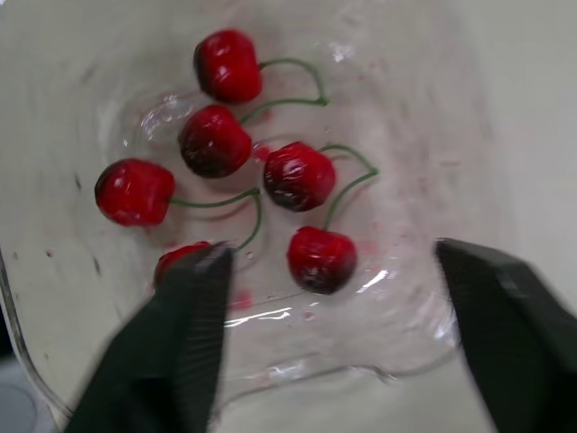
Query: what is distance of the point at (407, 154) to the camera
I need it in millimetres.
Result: Approximately 193 millimeters
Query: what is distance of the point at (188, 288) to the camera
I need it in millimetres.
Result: Approximately 76 millimeters
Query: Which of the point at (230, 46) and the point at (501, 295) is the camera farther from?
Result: The point at (230, 46)
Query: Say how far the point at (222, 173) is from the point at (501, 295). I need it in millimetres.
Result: Approximately 133 millimeters
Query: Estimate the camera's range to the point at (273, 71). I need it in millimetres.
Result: Approximately 192 millimeters
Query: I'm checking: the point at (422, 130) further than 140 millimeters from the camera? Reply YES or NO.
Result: YES
